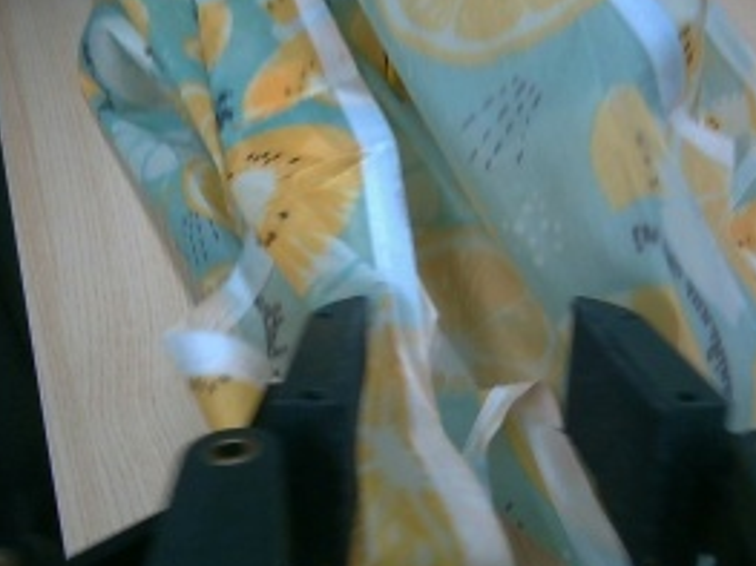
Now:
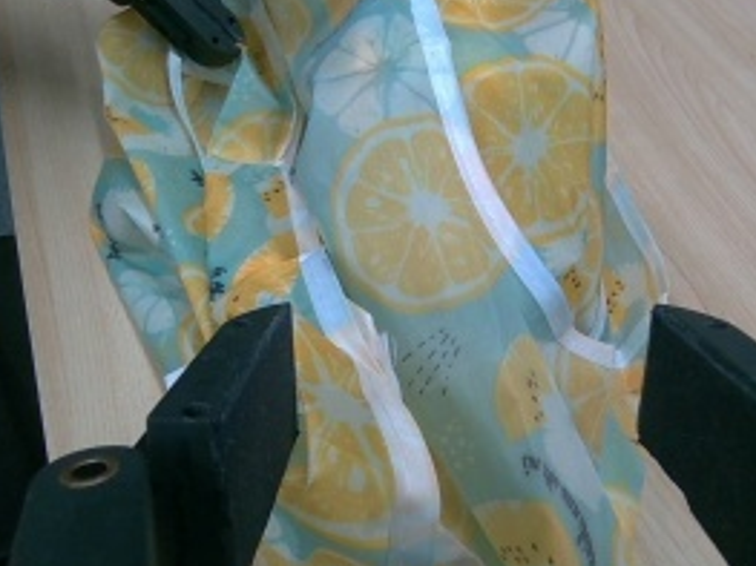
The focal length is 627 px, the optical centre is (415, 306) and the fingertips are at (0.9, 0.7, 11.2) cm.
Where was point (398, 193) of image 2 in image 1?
out of view
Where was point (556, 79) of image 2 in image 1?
out of view
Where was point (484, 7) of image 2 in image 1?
out of view
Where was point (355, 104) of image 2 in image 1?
out of view
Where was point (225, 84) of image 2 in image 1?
out of view
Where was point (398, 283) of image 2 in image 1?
[454, 25]
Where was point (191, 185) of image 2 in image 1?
[187, 20]
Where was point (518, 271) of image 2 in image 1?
[618, 4]
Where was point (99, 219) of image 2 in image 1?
[87, 65]
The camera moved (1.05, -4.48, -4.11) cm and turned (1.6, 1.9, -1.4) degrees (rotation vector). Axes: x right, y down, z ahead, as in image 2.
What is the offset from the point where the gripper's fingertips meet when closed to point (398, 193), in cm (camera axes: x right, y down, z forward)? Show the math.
Match in image 1: out of view, so can't triangulate
Depth ~ 16.1 cm
Right of the camera = (x - centre x) * depth / focal length = (398 - 415) * 16.1 / 627 = -0.4 cm
Down from the camera = (y - centre y) * depth / focal length = (193 - 306) * 16.1 / 627 = -2.9 cm
Offset = (right, down, depth) - fingertips = (-0.4, -2.9, 16.1) - (0.9, 0.7, 11.2) = (-1.3, -3.6, 4.9) cm
Is that point where the fingertips would close? no
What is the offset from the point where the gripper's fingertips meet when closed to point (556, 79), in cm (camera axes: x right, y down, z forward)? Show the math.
Match in image 1: out of view, so can't triangulate
Depth ~ 17.4 cm
Right of the camera = (x - centre x) * depth / focal length = (556 - 415) * 17.4 / 627 = 3.9 cm
Down from the camera = (y - centre y) * depth / focal length = (79 - 306) * 17.4 / 627 = -6.3 cm
Offset = (right, down, depth) - fingertips = (3.9, -6.3, 17.4) - (0.9, 0.7, 11.2) = (3.0, -7.0, 6.2) cm
Is that point where the fingertips would close? no
